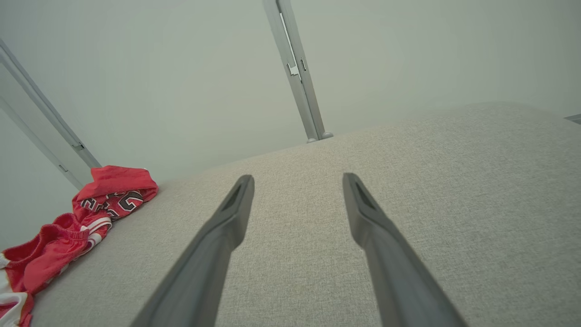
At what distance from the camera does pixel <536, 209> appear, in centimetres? 20.5
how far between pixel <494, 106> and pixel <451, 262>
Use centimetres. 35.6
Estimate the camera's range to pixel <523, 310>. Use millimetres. 153
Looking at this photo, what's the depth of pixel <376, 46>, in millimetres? 632
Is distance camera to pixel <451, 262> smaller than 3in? no
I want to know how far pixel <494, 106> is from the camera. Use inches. 15.5
